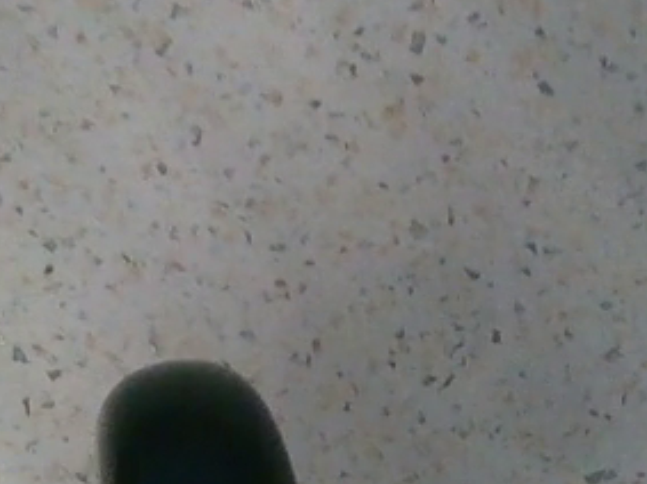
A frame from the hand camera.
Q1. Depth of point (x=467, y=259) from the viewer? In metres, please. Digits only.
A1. 0.194

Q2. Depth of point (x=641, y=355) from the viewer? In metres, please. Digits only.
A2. 0.189

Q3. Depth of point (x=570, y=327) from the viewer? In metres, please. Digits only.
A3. 0.191

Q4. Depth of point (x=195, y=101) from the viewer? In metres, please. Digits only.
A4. 0.202

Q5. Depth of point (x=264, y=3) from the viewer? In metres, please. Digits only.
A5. 0.202

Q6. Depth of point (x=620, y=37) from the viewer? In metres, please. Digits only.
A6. 0.194

